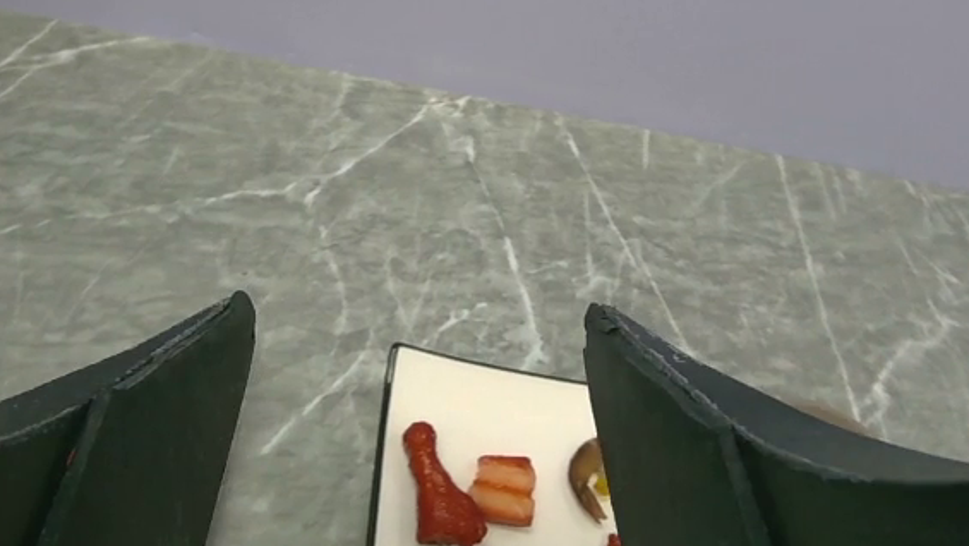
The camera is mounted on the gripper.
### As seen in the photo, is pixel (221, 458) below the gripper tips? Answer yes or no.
Yes

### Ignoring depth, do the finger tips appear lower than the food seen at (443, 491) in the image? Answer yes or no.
No

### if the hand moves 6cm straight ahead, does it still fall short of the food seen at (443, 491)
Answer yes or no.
No

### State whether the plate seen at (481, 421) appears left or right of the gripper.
Right

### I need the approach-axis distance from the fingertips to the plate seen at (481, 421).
6.9cm

